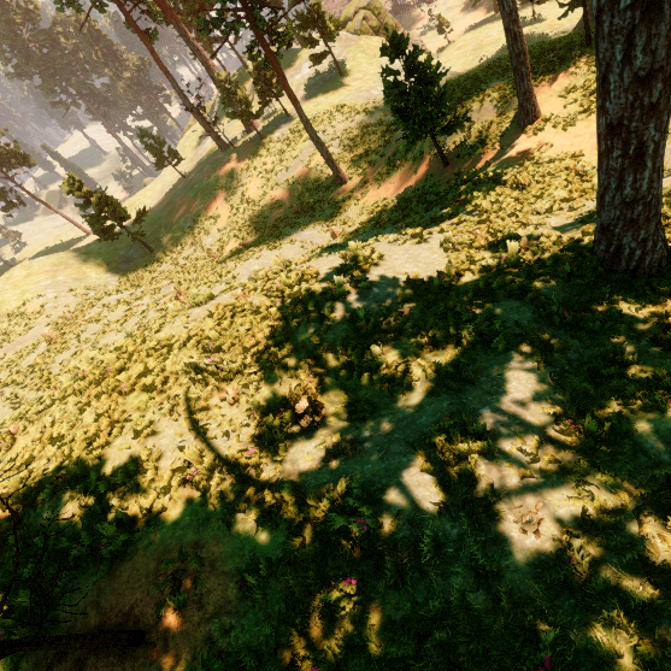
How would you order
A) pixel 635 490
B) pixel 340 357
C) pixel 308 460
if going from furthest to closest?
pixel 340 357
pixel 308 460
pixel 635 490

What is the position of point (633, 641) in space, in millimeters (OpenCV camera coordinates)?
(2991, 3063, 3860)

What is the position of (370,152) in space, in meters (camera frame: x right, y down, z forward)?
(2.70, -13.91, 28.77)

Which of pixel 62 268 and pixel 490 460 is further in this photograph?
pixel 62 268

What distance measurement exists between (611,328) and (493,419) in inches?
130

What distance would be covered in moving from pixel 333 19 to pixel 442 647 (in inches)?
1806

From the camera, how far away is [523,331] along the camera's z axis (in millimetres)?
7165

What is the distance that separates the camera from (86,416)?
859cm

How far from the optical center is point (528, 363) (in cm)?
668

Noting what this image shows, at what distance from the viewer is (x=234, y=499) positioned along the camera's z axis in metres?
5.85

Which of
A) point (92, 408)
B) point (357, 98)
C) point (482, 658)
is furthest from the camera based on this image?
point (357, 98)

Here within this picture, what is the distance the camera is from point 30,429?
9.29 metres

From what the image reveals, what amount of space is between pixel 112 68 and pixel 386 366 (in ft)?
310

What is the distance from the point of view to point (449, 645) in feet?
13.8

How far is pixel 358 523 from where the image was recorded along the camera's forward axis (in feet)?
15.4

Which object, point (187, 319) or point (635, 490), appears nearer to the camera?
point (635, 490)

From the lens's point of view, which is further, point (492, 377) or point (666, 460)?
point (492, 377)

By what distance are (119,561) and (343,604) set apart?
3.54 metres

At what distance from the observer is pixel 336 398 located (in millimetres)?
7154

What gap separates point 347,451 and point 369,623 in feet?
7.08

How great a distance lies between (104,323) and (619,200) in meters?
23.7

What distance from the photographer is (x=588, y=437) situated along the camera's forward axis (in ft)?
17.7

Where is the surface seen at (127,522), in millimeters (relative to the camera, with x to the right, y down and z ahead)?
(-3288, 2948, 6301)
